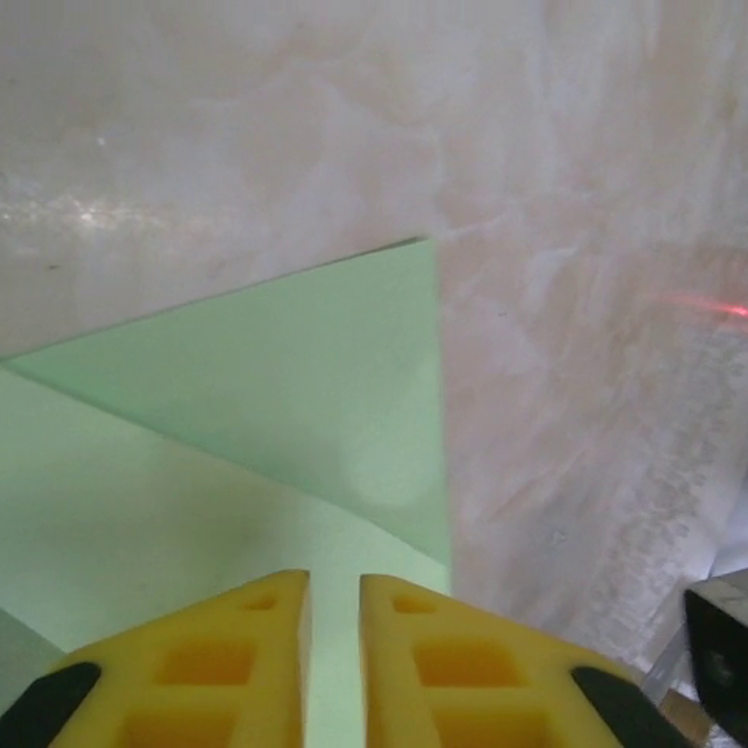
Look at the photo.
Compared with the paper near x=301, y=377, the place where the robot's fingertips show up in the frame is lower.
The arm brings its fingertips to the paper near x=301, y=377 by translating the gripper 0.01m left, 0.03m up and 0.01m forward.
